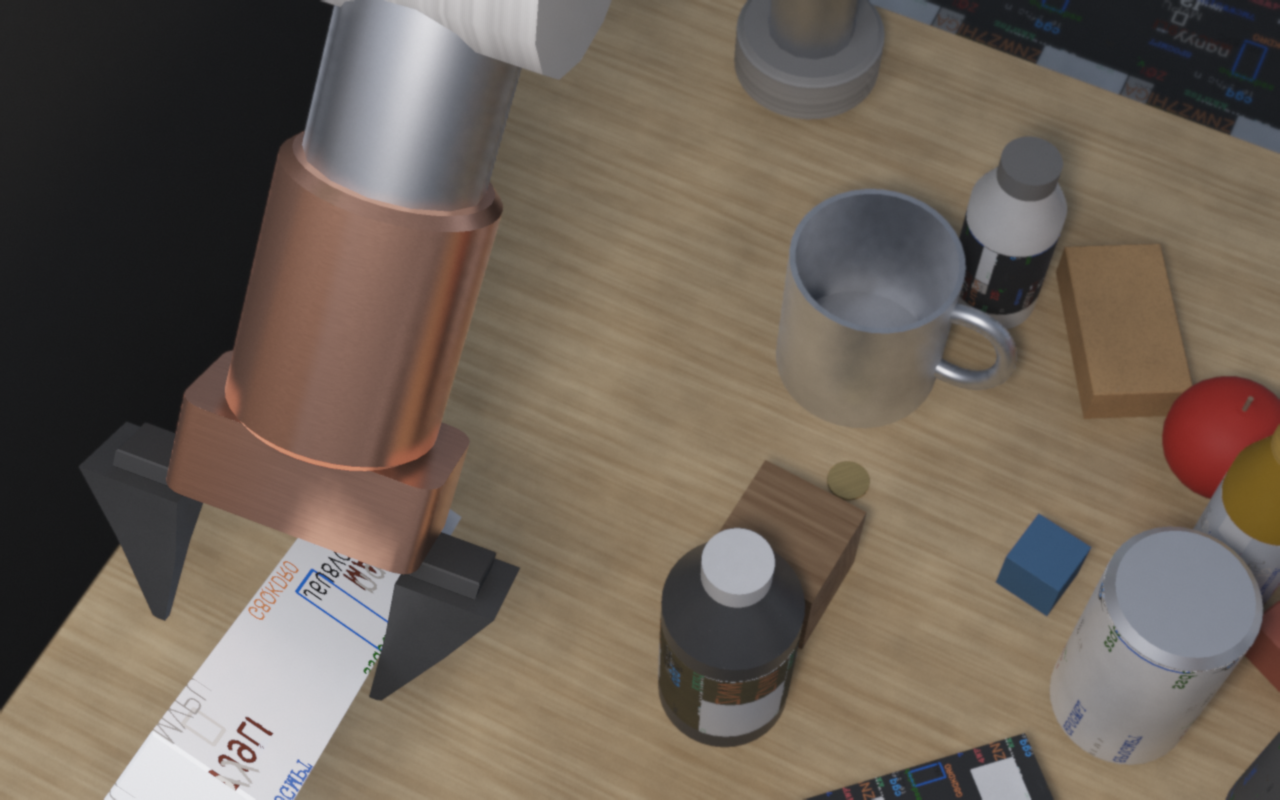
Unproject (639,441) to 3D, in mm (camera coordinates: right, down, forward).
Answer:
(0, 21, 938)

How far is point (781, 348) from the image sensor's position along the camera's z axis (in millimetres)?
941

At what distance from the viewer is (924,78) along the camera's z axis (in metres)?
1.063

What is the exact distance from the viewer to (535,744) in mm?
855

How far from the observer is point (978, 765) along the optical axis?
0.817 meters

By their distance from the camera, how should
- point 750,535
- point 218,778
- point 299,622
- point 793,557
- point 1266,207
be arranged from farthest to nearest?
point 1266,207 > point 793,557 > point 750,535 > point 299,622 > point 218,778

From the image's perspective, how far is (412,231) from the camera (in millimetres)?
459

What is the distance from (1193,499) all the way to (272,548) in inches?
18.19

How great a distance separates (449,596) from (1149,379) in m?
0.521

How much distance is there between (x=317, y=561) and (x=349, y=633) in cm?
2.9

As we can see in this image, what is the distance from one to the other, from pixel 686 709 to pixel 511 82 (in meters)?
0.433

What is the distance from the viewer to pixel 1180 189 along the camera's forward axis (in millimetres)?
1023

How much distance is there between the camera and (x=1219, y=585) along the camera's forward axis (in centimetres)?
76.5

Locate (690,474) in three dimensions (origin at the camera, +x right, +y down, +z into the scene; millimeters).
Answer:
(26, 38, 929)

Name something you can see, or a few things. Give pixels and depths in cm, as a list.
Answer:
- coin (848,480): 92.5 cm
- bottle (1012,231): 90.3 cm

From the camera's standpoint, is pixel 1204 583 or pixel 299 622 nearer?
pixel 299 622

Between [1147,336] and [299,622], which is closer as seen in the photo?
[299,622]

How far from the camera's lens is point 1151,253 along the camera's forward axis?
0.969 meters
